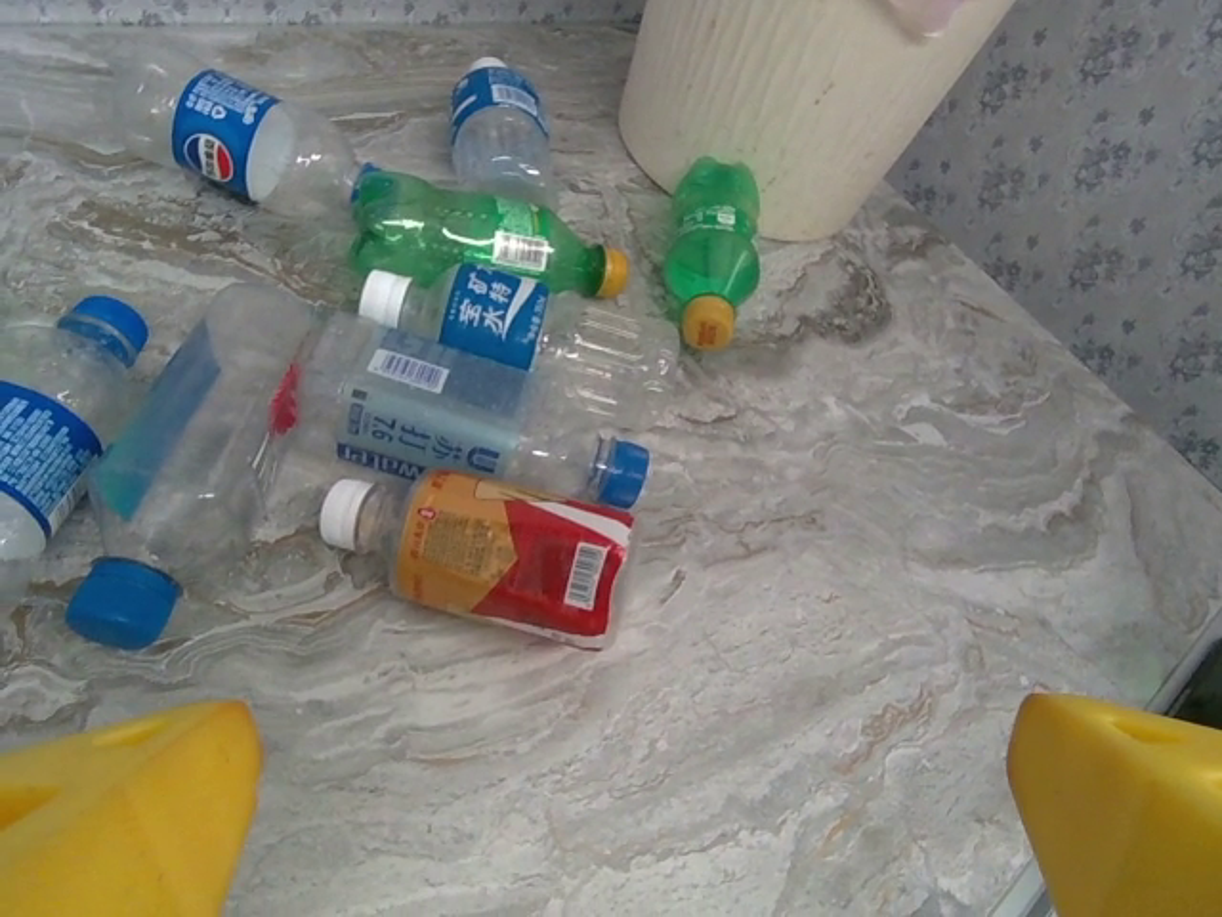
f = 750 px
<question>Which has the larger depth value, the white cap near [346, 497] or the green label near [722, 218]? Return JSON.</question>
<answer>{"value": "green label"}</answer>
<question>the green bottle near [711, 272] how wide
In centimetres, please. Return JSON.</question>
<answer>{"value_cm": 5.5}</answer>
